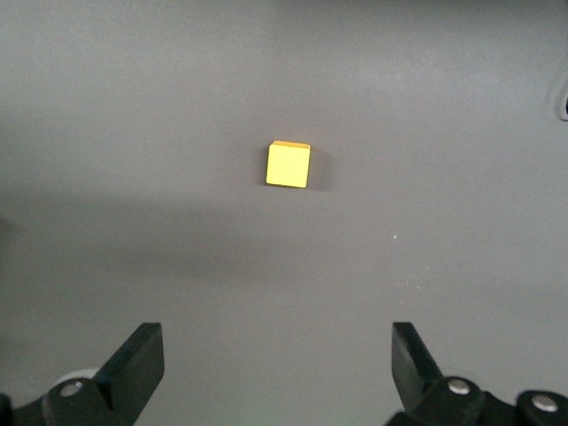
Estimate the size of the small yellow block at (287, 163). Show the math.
Real size ~ 5.5 cm
Opposite edges: (285, 186), (290, 142)
Apparent size = sqrt((290 - 285)**2 + (186 - 142)**2) = 44 px
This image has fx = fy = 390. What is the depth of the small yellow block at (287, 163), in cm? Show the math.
Distance from the camera = focal length * real size / apparent size = 390 * 5.5 / 44 = 48.8 cm
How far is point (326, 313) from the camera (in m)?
0.588
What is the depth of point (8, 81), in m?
0.529
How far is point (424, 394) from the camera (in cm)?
11.2
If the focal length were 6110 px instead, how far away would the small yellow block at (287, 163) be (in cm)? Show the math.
Distance from the camera = focal length * real size / apparent size = 6110 * 5.5 / 44 = 763.8 cm
